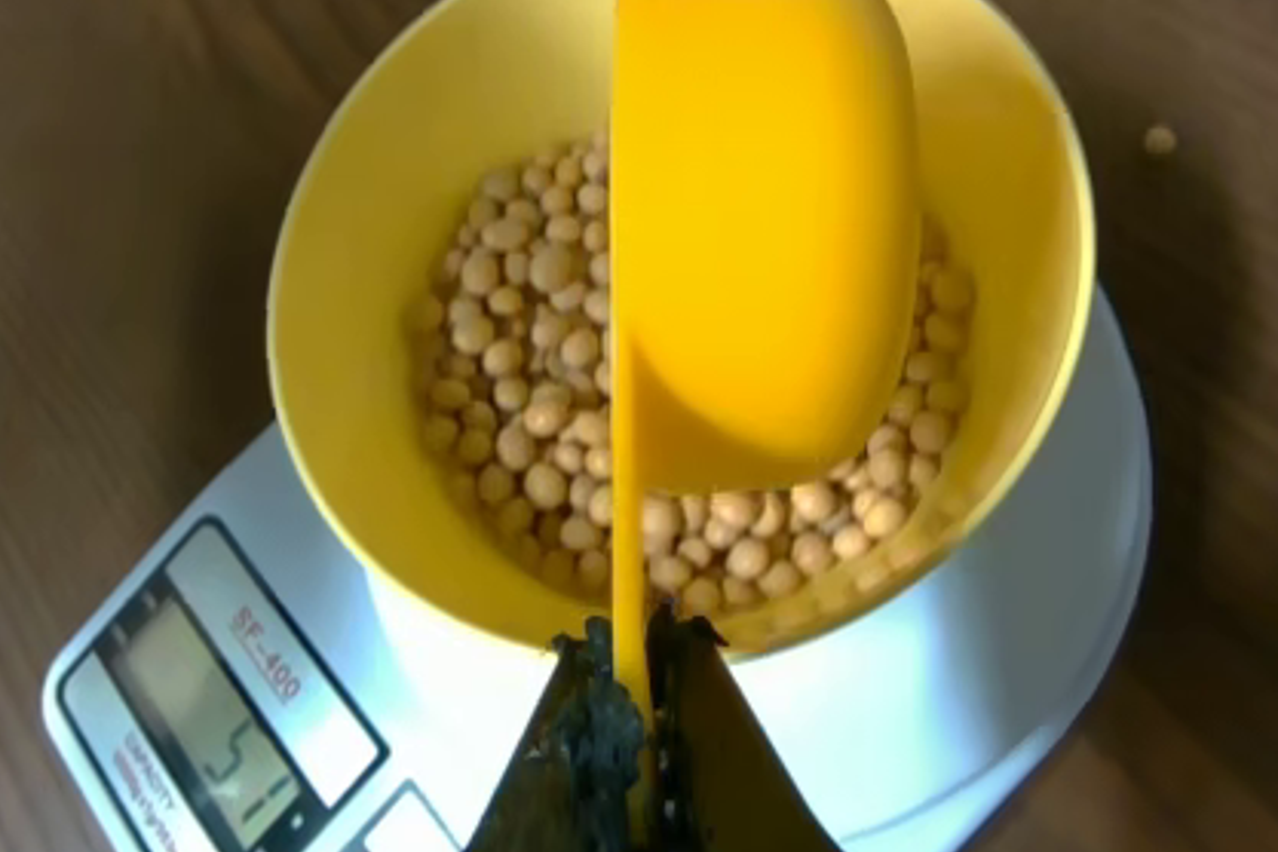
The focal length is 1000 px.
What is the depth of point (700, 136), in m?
0.088
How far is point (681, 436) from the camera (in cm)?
9.5
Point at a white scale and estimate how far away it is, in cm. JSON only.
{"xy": [283, 712], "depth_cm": 19.9}
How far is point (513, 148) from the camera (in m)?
0.188
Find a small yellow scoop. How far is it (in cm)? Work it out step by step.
Pixel: (764, 151)
Endpoints: (611, 324), (905, 324)
Size in pixels = 905 - 611 = 294 px
True size ~ 2.8 cm
Depth = focal length * true size / size in pixels = 1000 * 2.8 / 294 = 9.5 cm
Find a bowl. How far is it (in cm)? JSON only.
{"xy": [485, 84], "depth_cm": 17.7}
